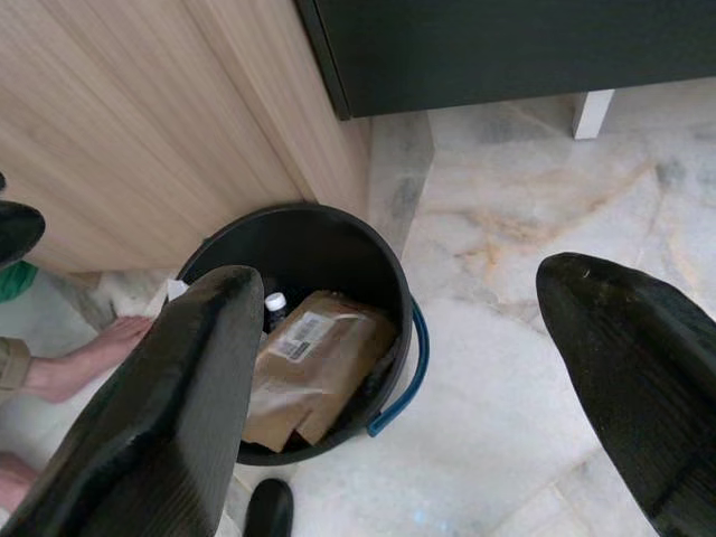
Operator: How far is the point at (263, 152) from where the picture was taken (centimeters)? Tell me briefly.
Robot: The depth of the point at (263, 152) is 46.3 cm.
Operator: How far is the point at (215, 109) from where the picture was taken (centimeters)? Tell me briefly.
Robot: The depth of the point at (215, 109) is 40.3 cm.
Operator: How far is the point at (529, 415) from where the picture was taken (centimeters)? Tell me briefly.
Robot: The depth of the point at (529, 415) is 66.1 cm.
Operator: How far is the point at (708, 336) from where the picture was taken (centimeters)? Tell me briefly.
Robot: The depth of the point at (708, 336) is 6.2 cm.
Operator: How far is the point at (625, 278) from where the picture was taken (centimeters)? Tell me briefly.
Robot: The depth of the point at (625, 278) is 7.5 cm.
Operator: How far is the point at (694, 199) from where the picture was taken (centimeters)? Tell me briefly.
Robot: The depth of the point at (694, 199) is 73.5 cm.
